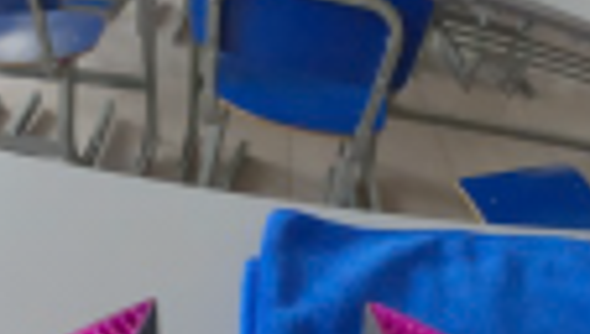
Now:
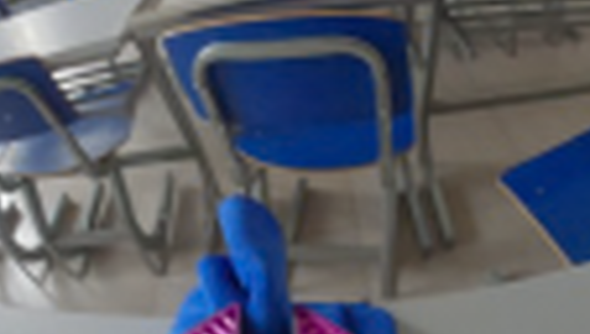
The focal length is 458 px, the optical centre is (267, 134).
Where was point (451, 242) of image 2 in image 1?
hidden
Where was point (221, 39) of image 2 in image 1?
out of view
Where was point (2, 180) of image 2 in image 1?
out of view
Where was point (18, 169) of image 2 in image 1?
out of view
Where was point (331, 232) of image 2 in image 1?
hidden
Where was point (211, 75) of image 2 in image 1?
out of view
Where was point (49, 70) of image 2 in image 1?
out of view
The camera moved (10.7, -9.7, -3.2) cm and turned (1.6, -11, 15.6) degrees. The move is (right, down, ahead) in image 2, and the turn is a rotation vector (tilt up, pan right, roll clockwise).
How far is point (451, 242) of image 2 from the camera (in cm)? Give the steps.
In image 1: hidden, so can't triangulate
Estimated depth ≈ 120.6 cm
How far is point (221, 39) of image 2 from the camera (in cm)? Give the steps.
In image 1: out of view, so can't triangulate
Estimated depth ≈ 67.6 cm
